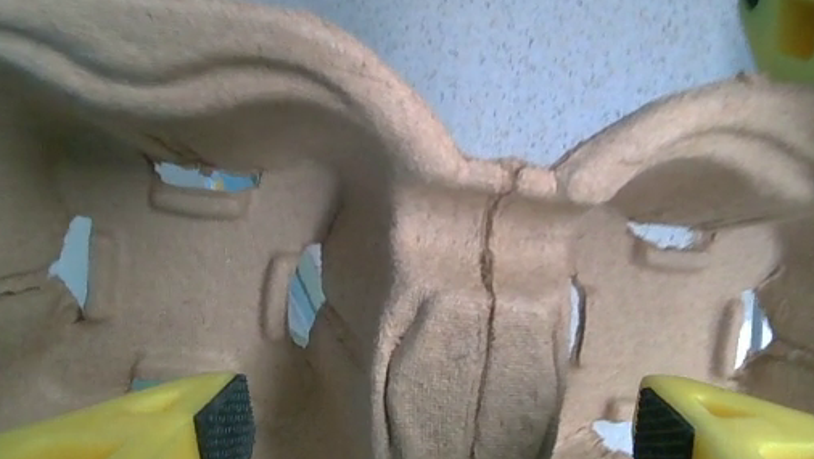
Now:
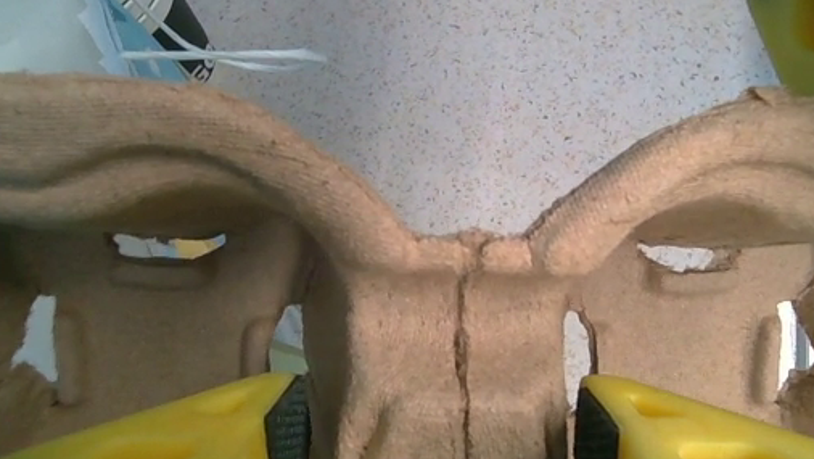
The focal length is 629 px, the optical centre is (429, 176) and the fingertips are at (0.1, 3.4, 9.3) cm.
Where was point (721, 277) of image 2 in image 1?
[696, 257]
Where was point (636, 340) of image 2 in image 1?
[619, 306]
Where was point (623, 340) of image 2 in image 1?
[608, 305]
